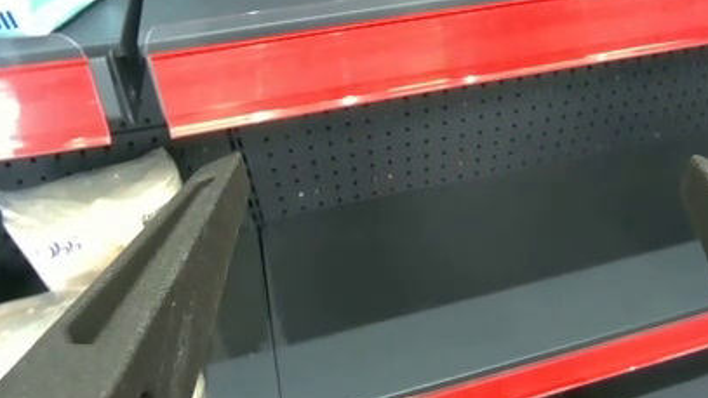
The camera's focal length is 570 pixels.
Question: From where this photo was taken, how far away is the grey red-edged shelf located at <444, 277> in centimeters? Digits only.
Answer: 68.2

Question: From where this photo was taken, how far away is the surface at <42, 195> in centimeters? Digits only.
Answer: 61.3

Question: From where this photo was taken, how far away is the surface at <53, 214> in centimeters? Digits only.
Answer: 60.4

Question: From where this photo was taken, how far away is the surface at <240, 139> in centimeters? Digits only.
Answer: 70.5

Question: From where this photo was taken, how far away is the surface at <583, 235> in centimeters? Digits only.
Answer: 70.4

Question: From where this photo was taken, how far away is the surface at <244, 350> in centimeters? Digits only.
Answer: 64.0

